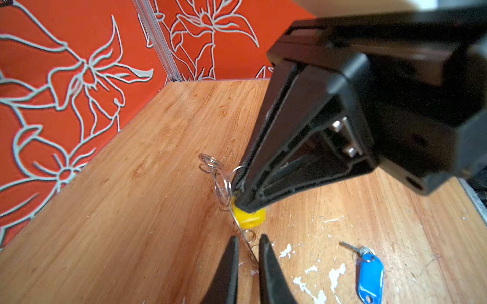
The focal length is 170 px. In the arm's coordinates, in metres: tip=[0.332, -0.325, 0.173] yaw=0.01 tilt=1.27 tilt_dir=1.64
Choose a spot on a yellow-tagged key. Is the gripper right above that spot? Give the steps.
Yellow-tagged key: at (250, 218)
Spot straight below the gripper: (271, 291)
Gap right in the picture ≈ 0.000 m
Gap up in the picture ≈ 0.018 m
Picture right, in the arm's axes = (cos(yaw), sin(yaw)) = (cos(0.01), sin(0.01)) = (1.000, 0.010)
Picture up, in the arm's axes = (-sin(yaw), cos(yaw)) = (-0.010, 1.000)
Move = gap right * picture right + gap up * picture up = 0.000 * (1.000, 0.010) + 0.018 * (-0.010, 1.000) = (0.000, 0.018) m
Goal = tip + move = (0.332, -0.325) + (0.000, 0.018) = (0.332, -0.307) m
Length of the move = sqrt(0.000^2 + 0.018^2) = 0.018 m
Lined up (within 0.02 m)? 0.018 < 0.02, so yes
